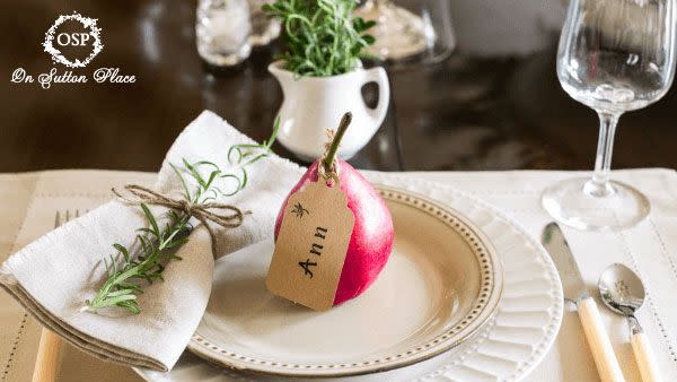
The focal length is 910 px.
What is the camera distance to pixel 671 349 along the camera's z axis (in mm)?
782

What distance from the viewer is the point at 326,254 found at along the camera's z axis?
74 cm

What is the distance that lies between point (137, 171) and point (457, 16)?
667 mm

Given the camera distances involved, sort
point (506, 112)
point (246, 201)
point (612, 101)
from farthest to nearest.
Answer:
point (506, 112), point (612, 101), point (246, 201)

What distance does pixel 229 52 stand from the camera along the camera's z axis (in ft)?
4.36

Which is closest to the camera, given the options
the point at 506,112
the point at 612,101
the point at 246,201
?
the point at 246,201

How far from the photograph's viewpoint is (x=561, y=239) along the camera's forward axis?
0.90 metres

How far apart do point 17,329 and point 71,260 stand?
0.48 ft

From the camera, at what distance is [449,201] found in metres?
0.91

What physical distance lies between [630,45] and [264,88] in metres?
0.51

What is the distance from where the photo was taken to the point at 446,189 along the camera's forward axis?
3.02 ft

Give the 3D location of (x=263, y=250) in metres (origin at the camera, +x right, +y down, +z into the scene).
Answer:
(-0.07, 0.05, 0.84)

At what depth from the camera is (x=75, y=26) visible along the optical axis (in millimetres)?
1442

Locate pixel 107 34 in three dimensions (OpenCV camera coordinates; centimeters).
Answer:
(-37, -25, 145)

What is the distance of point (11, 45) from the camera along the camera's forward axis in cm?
141

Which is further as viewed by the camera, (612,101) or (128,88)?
(128,88)

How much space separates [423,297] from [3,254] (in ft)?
1.40

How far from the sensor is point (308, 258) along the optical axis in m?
0.75

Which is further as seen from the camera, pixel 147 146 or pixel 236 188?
pixel 147 146

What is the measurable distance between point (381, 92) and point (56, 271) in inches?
20.2

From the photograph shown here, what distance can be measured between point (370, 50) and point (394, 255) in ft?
1.97

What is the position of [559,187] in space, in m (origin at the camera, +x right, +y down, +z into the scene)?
(0.25, 0.00, 1.04)

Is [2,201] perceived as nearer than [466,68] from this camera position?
Yes
